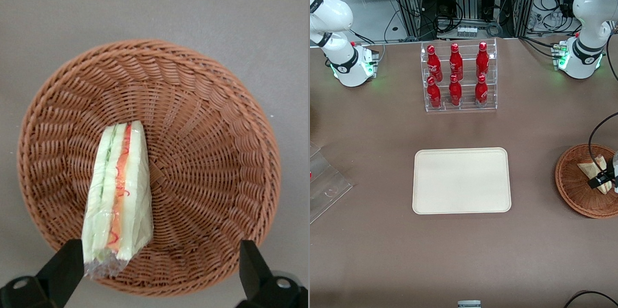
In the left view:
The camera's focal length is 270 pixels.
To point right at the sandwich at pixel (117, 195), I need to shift 0.050 metres to the left and 0.001 metres up.
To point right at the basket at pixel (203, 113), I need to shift 0.036 metres to the right and 0.079 metres up.
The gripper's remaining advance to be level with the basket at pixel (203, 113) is 0.158 metres.
